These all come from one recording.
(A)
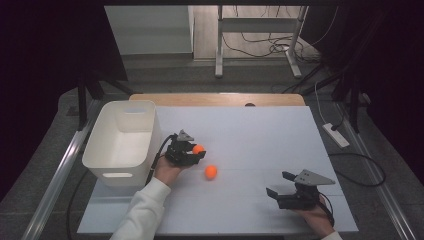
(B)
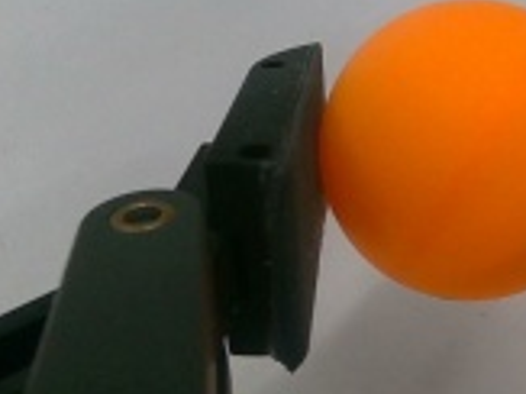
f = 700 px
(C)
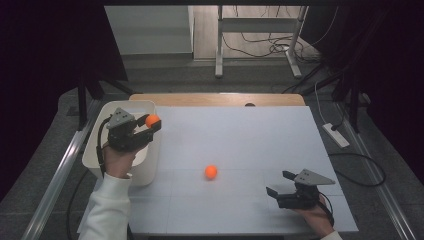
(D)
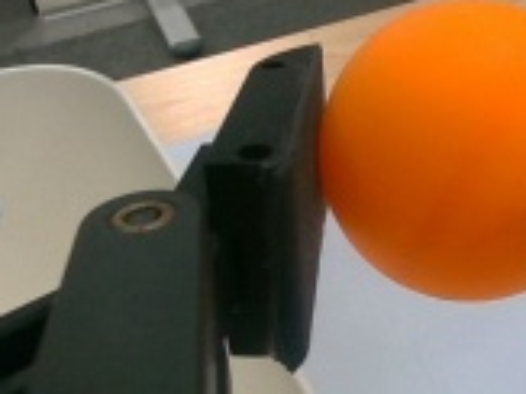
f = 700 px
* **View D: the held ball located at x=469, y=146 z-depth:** 8.9 cm
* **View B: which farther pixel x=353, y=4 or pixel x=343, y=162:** pixel x=353, y=4
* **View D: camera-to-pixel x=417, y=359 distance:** 31.1 cm
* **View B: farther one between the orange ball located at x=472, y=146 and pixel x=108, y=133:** pixel x=108, y=133
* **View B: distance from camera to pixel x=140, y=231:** 7.9 cm
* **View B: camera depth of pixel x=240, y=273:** 8.7 cm
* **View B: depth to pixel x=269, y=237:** 8.3 cm
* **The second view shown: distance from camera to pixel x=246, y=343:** 9.1 cm
